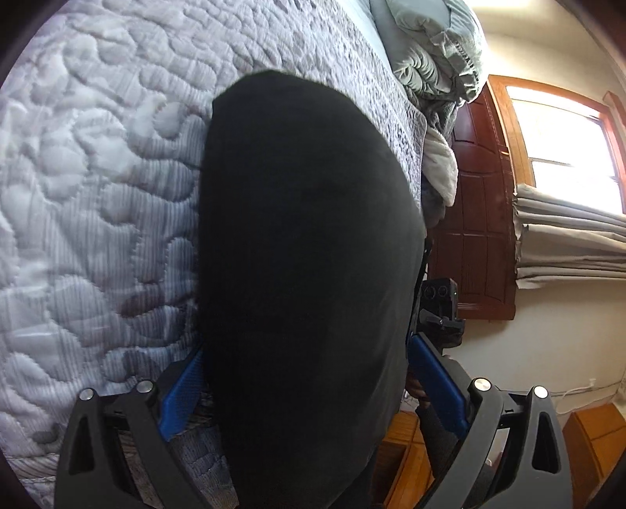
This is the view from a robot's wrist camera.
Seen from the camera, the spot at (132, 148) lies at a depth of 0.067 m.
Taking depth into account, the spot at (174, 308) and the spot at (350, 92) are 0.334 m apart.
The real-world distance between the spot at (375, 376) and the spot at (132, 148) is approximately 0.144 m.
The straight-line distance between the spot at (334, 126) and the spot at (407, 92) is 1.026 m.
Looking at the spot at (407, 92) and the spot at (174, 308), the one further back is the spot at (407, 92).
